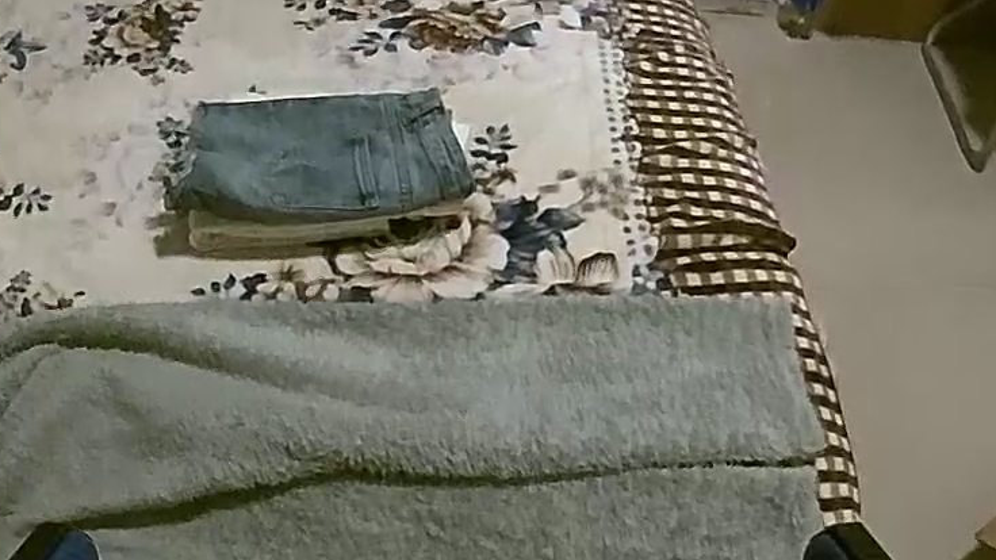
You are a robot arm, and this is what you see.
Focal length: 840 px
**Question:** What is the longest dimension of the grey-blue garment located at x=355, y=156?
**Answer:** Around 29.7 centimeters

